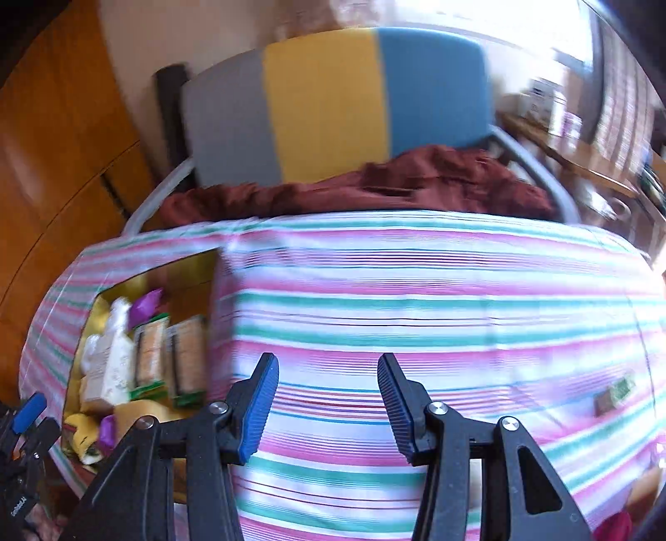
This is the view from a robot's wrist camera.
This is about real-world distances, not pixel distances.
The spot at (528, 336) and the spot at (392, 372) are 0.23 m apart.
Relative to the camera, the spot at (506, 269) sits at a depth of 0.27 m.
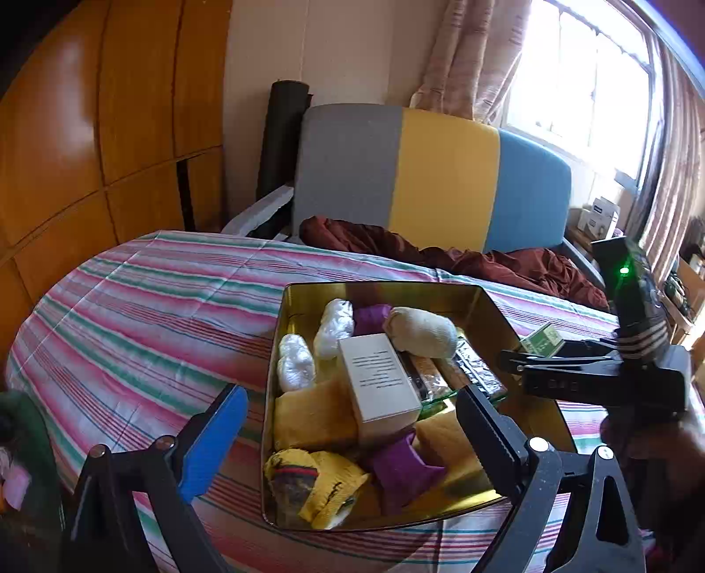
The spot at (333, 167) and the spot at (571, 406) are 0.97 m apart.
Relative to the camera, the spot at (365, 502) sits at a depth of 0.18 m.
